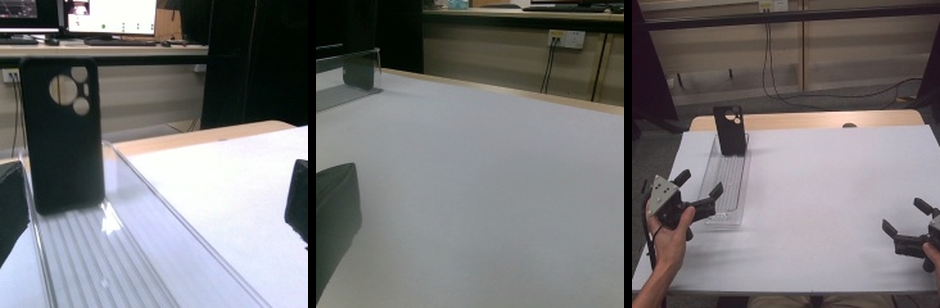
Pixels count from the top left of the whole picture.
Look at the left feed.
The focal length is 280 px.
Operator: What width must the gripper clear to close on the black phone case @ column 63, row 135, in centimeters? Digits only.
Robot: 7.5
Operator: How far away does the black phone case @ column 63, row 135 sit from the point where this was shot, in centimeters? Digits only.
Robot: 29.2
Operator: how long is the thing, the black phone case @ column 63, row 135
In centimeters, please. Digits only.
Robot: 16.1
